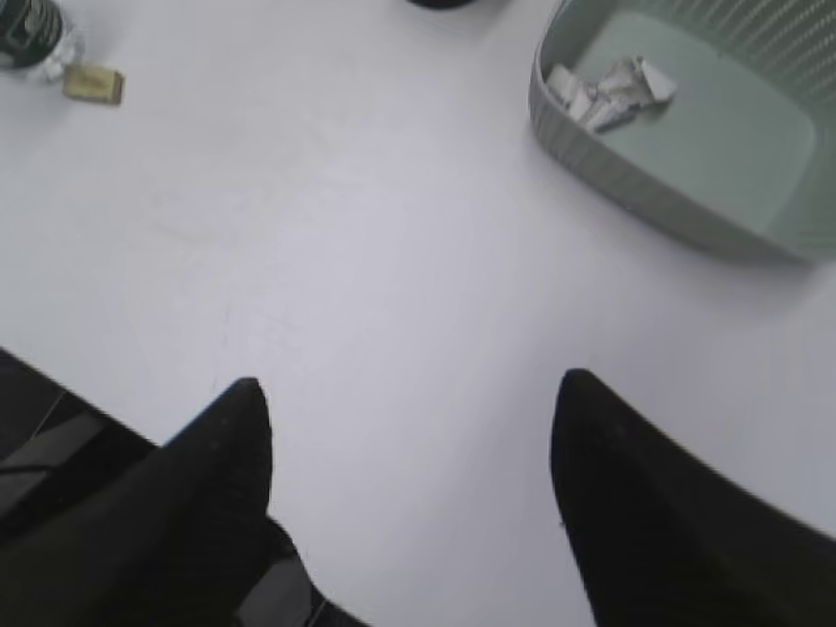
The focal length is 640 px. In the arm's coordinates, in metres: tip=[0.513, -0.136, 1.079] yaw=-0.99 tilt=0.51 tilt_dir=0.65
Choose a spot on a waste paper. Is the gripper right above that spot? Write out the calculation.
Waste paper: at (608, 93)
Going straight down, the gripper lands at: (423, 367)
Offset right in the picture ≈ 0.120 m
Offset up in the picture ≈ 0.175 m
Picture right, in the arm's axes = (cos(yaw), sin(yaw)) = (cos(-0.99), sin(-0.99)) = (0.549, -0.836)
Picture up, in the arm's axes = (-sin(yaw), cos(yaw)) = (0.836, 0.549)
Move = offset right * picture right + offset up * picture up = 0.120 * (0.549, -0.836) + 0.175 * (0.836, 0.549) = (0.212, -0.004) m
Goal = tip + move = (0.513, -0.136) + (0.212, -0.004) = (0.725, -0.140) m
Length of the move = sqrt(0.212^2 + (-0.004)^2) = 0.212 m
Lined up (within 0.02 m)? 0.212 >= 0.02, so no
